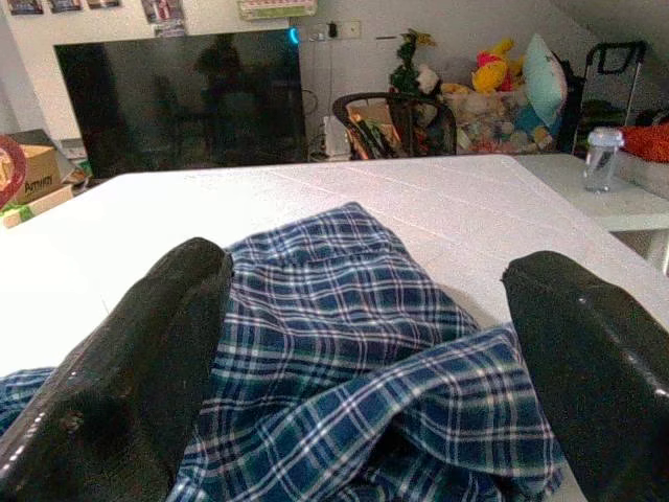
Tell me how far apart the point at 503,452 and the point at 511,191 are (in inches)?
19.89

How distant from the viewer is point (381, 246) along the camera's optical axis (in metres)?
0.273

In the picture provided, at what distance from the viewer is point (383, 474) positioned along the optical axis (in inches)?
6.68

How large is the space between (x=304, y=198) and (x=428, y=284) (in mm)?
422

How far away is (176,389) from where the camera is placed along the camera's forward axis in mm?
70

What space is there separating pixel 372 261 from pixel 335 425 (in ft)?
0.372

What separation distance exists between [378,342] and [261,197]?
0.503m

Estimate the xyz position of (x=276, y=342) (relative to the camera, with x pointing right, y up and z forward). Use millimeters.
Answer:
(-24, -39, 173)

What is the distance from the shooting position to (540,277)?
3.45 inches

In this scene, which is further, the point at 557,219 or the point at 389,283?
the point at 557,219

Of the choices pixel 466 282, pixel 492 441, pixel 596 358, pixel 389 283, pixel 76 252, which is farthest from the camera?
pixel 76 252

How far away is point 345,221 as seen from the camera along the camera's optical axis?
0.295m

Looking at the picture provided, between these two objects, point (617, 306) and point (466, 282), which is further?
point (466, 282)

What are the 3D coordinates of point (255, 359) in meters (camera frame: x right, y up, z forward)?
(-0.031, -0.045, 0.169)

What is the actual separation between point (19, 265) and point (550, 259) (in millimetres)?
551

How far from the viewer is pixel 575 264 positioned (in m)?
0.088

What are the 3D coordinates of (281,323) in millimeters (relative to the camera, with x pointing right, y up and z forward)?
(-23, -34, 185)

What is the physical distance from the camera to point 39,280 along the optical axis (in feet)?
1.421

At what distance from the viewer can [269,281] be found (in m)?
0.222

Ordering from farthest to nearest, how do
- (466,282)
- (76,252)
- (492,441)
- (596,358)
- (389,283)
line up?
(76,252) → (466,282) → (389,283) → (492,441) → (596,358)

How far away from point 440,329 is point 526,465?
0.226ft

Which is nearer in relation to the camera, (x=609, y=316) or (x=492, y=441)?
(x=609, y=316)

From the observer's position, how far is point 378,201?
601mm
